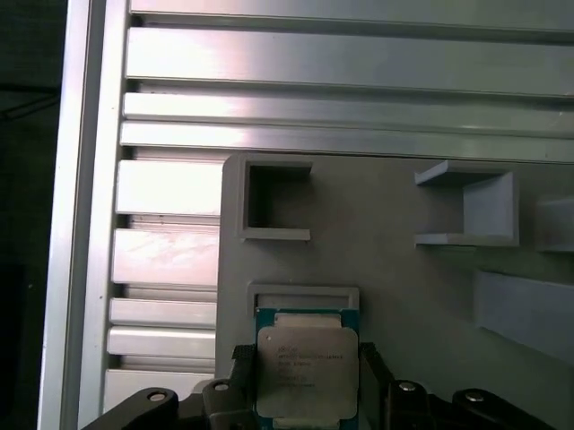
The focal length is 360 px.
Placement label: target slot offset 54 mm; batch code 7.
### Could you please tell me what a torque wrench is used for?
Tightening fasteners to a set torque

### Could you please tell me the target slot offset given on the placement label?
The target slot offset is 54 mm.

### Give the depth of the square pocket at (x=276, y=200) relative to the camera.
19.7 cm.

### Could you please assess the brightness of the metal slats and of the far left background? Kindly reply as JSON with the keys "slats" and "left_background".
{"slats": "bright", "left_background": "dark"}

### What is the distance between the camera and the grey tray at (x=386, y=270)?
19.5 cm.

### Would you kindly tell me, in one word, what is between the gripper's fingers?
Processor

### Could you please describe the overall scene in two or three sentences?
A grey fixture with several raised, wall-like holders rests on a ridged, silvery metal surface. At the bottom of the view, black gripper fingers are on either side of a processor chip with a metal lid and a blue-green edge. The area to the far left is very dark.

